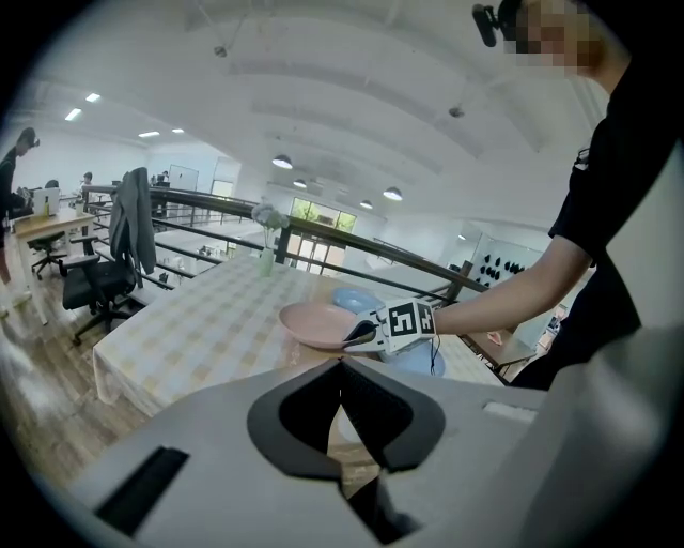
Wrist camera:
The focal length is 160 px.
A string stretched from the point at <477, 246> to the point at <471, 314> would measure two hundred fourteen inches.
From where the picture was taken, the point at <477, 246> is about one hundred fifty-seven inches away.
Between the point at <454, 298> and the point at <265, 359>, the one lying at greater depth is the point at <454, 298>.
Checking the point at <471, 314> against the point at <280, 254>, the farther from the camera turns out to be the point at <280, 254>.
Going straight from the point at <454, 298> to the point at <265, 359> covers sixty inches.
